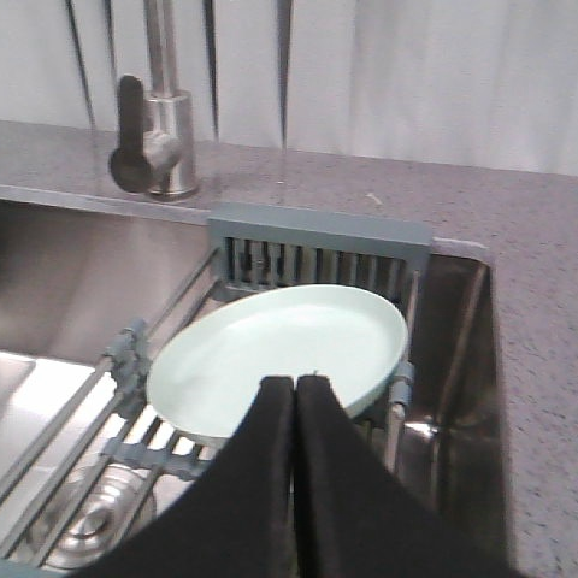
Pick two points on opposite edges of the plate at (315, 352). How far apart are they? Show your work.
Physical size ≈ 18.0 cm
Edges: (147, 391), (407, 331)
Size in the image = sqrt((407 - 147)^2 + (391 - 331)^2) = 267 px
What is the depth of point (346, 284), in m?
0.523
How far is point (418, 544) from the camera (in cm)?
6.5
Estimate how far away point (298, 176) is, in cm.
61.2
